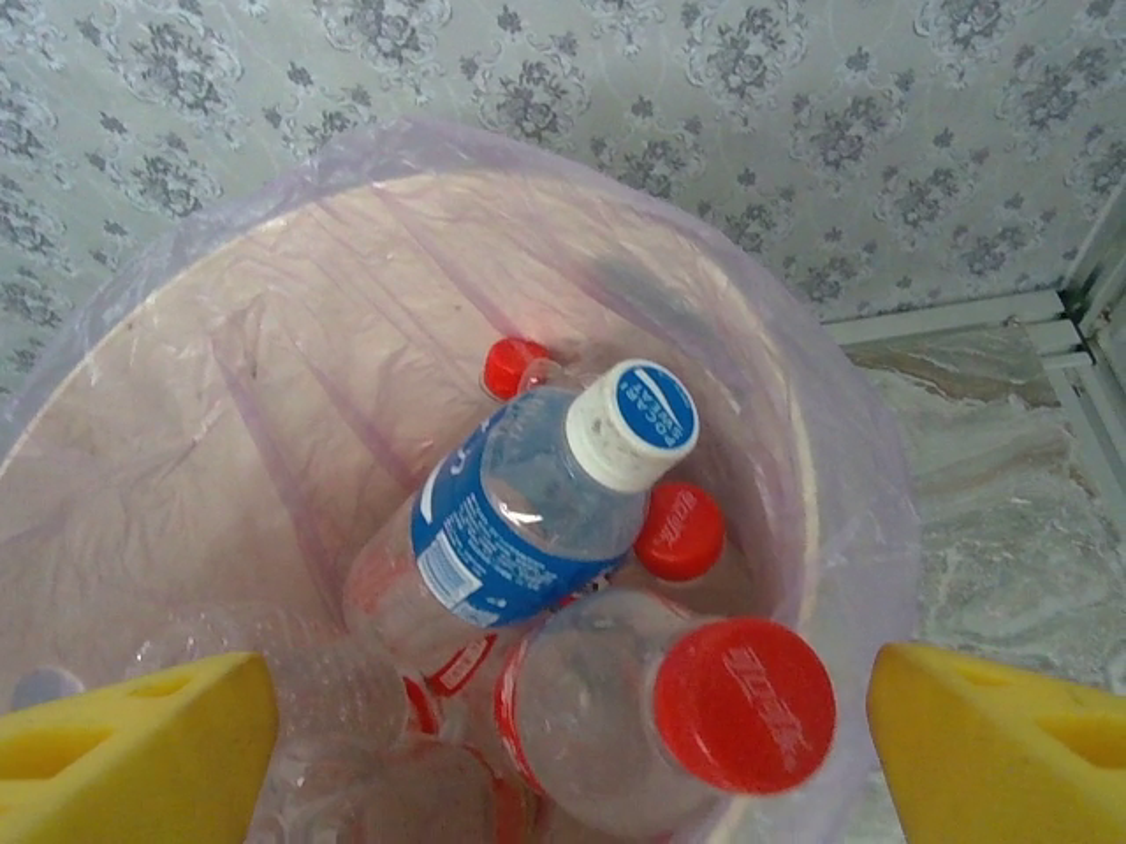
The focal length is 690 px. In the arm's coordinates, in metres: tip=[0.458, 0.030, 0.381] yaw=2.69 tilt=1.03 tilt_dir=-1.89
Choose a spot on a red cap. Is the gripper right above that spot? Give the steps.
Red cap: at (745, 704)
Where the gripper would land: (646, 752)
Gap right in the image ≈ 0.023 m
Gap up in the image ≈ 0.003 m
Image right, in the arm's axes = (cos(yaw), sin(yaw)) = (cos(2.69), sin(2.69)) = (-0.900, 0.436)
Image up, in the arm's axes = (-sin(yaw), cos(yaw)) = (-0.436, -0.900)
Move = gap right × image right + gap up × image up = 0.023 × (-0.900, 0.436) + 0.003 × (-0.436, -0.900) = (-0.022, 0.007) m
Goal = tip + move = (0.458, 0.030) + (-0.022, 0.007) = (0.436, 0.037) m
Length of the move = √((-0.022)² + 0.007²) = 0.023 m
Lined up (within 0.02 m)? 0.023 ≥ 0.02, so no
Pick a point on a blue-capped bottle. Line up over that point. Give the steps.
Blue-capped bottle: at (525, 514)
Where the gripper would land: (646, 752)
Gap right in the image ≈ -0.029 m
Gap up in the image ≈ 0.063 m
Image right, in the arm's axes = (cos(yaw), sin(yaw)) = (cos(2.69), sin(2.69)) = (-0.900, 0.436)
Image up, in the arm's axes = (-sin(yaw), cos(yaw)) = (-0.436, -0.900)
Move = gap right × image right + gap up × image up = -0.029 × (-0.900, 0.436) + 0.063 × (-0.436, -0.900) = (-0.001, -0.069) m
Goal = tip + move = (0.458, 0.030) + (-0.001, -0.069) = (0.457, -0.039) m
Length of the move = √((-0.001)² + (-0.069)²) = 0.069 m
Lined up to begin with (within 0.02 m)? 0.069 ≥ 0.02, so no
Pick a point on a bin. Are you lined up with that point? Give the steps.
Bin: at (220, 426)
Where the gripper would land: (646, 752)
Gap right in the image ≈ -0.180 m
Gap up in the image ≈ 0.142 m
Image right, in the arm's axes = (cos(yaw), sin(yaw)) = (cos(2.69), sin(2.69)) = (-0.900, 0.436)
Image up, in the arm's axes = (-sin(yaw), cos(yaw)) = (-0.436, -0.900)
Move = gap right × image right + gap up × image up = -0.180 × (-0.900, 0.436) + 0.142 × (-0.436, -0.900) = (0.100, -0.206) m
Goal = tip + move = (0.458, 0.030) + (0.100, -0.206) = (0.558, -0.176) m
Length of the move = √(0.100² + (-0.206)²) = 0.229 m
Lined up (within 0.02 m)? 0.229 ≥ 0.02, so no
